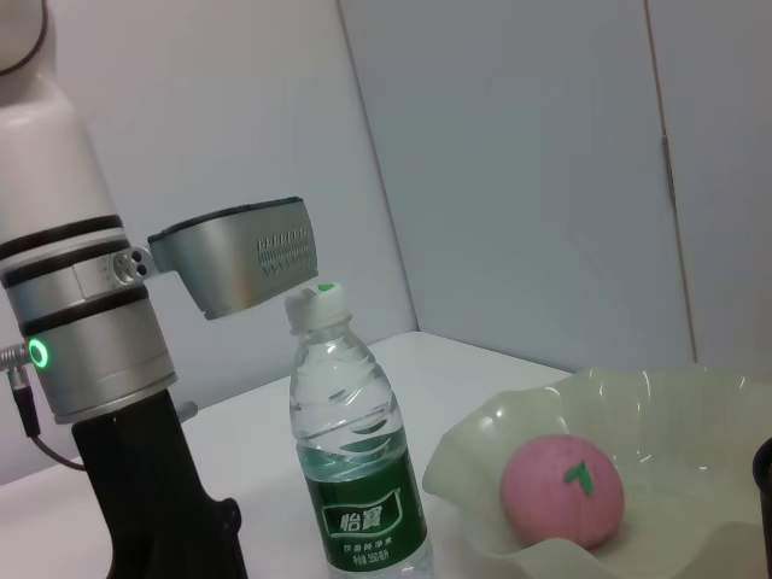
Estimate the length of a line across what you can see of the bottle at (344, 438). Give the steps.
Real size ≈ 5.9 cm
Endpoints: (297, 449), (403, 425)
Apparent size = √((403 − 297)² + (449 − 425)²) = 109 px
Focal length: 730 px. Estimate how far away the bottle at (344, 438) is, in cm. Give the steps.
Depth = focal length × real size / apparent size = 730 × 5.9 / 109 = 39.5 cm
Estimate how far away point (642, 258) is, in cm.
55.6
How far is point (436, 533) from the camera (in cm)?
46.5
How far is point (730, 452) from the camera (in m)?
0.440
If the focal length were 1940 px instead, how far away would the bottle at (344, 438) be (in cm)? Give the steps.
Depth = focal length × real size / apparent size = 1940 × 5.9 / 109 = 105.0 cm
